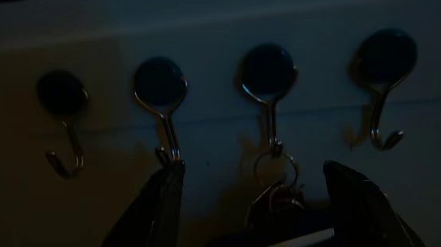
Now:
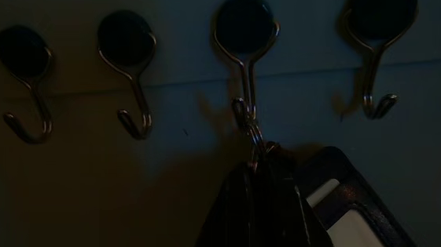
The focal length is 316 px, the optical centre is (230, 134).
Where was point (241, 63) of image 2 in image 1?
[265, 103]
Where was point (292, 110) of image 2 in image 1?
[308, 143]
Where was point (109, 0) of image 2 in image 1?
[145, 48]
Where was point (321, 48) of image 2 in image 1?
[335, 89]
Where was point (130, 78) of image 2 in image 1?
[162, 116]
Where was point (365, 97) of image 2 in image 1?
[373, 131]
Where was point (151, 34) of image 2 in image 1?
[183, 78]
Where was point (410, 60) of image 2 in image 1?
[411, 99]
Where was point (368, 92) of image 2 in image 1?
[375, 126]
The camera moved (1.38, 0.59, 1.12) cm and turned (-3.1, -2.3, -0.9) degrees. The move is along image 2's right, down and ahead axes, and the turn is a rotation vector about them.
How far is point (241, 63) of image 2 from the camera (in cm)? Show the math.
Same point in image 1: (265, 103)
Lens distortion: small
Corrected for the turn = (265, 103) rotated by (3.1, 2.3, 0.9) degrees = (279, 86)
Shift in x = 279 - 241 = 38 px
Pixels from centre = 279 - 230 = 49 px
Depth = (focal length · move right - pixels from centre · move ahead) / shift = (316 · 1.38 - 49 · 1.12) / 38 = (436.08 - 54.88) / 38 = 381.2 / 38 = 10.0 cm
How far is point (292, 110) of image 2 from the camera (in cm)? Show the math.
Same point in image 1: (308, 143)
Lens distortion: small
Corrected for the turn = (308, 143) rotated by (3.1, 2.3, 0.9) degrees = (322, 127)
Shift in x = 322 - 292 = 30 px
Pixels from centre = 322 - 230 = 92 px
Depth = (focal length · move right - pixels from centre · move ahead) / shift = (316 · 1.38 - 92 · 1.12) / 30 = (436.08 - 103.04) / 30 = 333.04 / 30 = 11.1 cm
